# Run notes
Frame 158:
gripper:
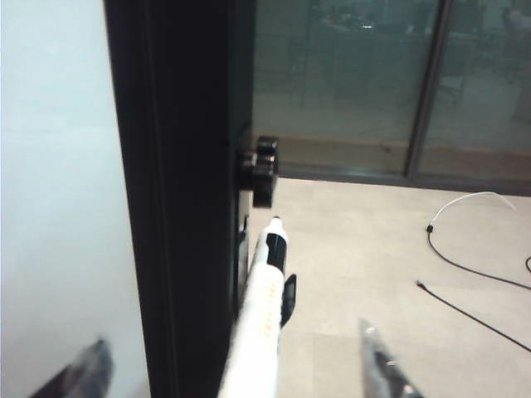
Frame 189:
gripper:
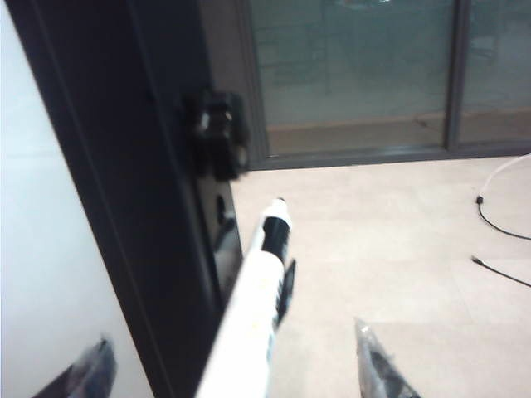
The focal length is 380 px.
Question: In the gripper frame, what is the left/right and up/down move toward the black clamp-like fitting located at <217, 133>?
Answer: Left 0.1 in, up 1.9 in.

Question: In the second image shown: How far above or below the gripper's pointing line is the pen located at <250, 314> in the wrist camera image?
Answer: Up 0.1 in.

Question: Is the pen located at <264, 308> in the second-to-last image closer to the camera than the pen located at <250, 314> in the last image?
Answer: No.

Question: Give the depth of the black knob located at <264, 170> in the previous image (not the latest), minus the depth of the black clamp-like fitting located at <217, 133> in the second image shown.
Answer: 0.9 in.

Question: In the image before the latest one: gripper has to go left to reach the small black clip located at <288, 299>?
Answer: No.

